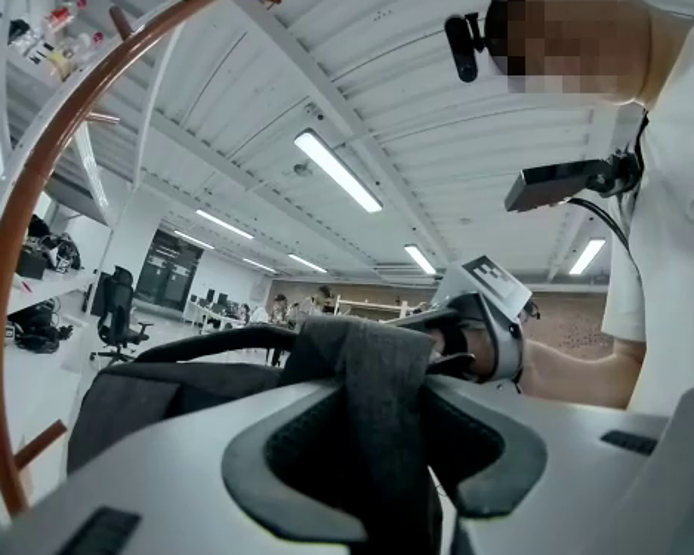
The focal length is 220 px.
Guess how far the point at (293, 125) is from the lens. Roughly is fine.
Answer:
Around 193 cm
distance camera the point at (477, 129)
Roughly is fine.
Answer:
Around 143 cm
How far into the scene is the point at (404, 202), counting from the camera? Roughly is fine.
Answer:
Around 253 cm
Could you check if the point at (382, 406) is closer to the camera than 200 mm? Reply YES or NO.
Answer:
YES
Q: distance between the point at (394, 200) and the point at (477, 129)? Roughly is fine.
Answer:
Around 132 cm
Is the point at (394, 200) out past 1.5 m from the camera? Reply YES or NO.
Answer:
YES
